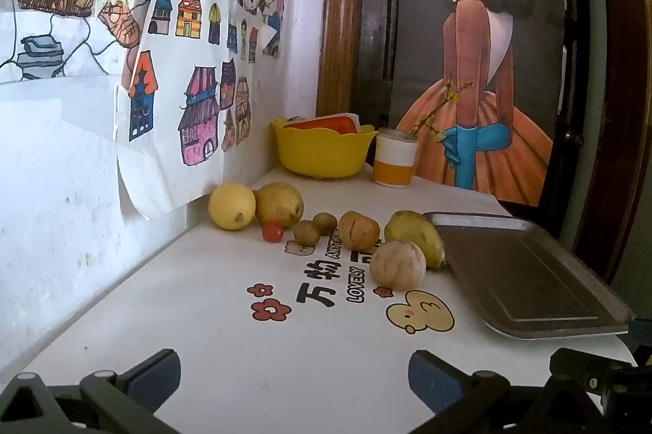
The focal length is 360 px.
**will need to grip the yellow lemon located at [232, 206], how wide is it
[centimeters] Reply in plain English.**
To fit around the yellow lemon located at [232, 206], the fingers should spread 5.5 centimeters.

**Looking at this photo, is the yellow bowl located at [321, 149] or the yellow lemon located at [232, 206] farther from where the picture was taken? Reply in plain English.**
Of the yellow bowl located at [321, 149] and the yellow lemon located at [232, 206], the camera is farther from the yellow bowl.

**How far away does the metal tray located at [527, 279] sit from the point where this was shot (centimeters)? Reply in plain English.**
The metal tray located at [527, 279] appears at a camera distance of 35.1 centimeters.

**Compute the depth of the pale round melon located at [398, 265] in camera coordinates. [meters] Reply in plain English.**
Along the camera's viewing axis, the pale round melon located at [398, 265] is 0.309 meters out.

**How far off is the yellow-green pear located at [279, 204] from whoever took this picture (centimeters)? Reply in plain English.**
From the lens, the yellow-green pear located at [279, 204] is about 40.5 centimeters away.

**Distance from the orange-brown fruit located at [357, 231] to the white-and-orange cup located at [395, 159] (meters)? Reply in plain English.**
Straight-line distance, the white-and-orange cup located at [395, 159] to the orange-brown fruit located at [357, 231]: 0.337 meters.

